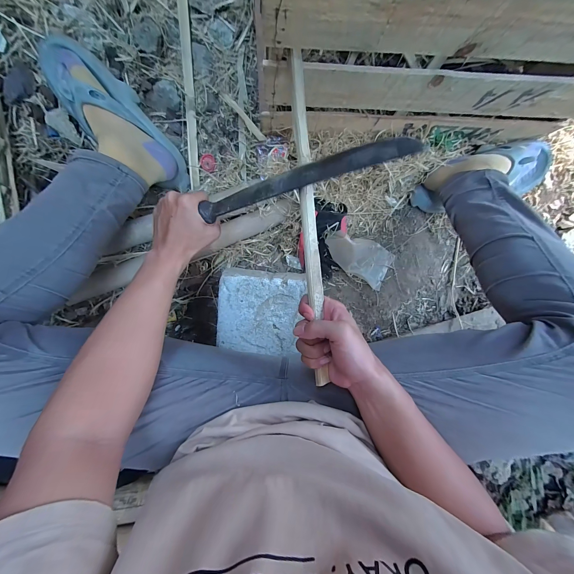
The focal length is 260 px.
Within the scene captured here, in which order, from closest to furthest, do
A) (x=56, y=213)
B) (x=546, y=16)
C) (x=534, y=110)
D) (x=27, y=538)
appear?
(x=27, y=538) < (x=546, y=16) < (x=56, y=213) < (x=534, y=110)

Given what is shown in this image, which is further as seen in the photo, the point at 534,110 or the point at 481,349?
the point at 534,110

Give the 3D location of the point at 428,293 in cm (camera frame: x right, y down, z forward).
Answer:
(34.5, 1.7, 62.1)

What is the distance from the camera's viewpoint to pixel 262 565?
17.2cm

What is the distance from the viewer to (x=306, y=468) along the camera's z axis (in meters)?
0.248

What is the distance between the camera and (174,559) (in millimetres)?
180

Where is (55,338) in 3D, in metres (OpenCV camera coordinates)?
(-0.295, 0.066, 0.325)

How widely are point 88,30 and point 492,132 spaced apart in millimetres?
818

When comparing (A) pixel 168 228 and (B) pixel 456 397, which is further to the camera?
(A) pixel 168 228

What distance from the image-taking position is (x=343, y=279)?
23.46 inches

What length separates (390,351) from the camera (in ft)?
1.153

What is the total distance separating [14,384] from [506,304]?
0.635 meters

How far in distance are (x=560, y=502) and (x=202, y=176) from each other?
124.9cm

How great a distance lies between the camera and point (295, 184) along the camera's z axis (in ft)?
1.015

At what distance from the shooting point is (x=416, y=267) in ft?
2.001

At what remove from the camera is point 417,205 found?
585 millimetres

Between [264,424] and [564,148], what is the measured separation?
2.865 feet

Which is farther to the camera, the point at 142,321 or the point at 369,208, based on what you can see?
the point at 369,208

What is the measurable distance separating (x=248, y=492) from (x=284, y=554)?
0.055 m

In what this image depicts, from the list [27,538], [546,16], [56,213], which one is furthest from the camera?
[56,213]

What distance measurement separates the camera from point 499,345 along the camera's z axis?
30.8cm

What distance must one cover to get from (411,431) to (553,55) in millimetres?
480

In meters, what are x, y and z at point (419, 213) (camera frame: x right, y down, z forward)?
(0.312, -0.173, 0.603)
